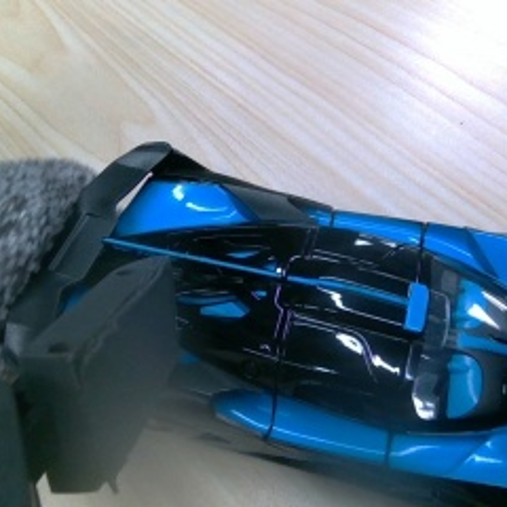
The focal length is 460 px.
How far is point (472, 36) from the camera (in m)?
0.214
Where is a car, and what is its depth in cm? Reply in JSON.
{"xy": [358, 364], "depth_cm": 9.7}
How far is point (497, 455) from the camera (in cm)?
9.3
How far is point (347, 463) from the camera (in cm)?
9.6
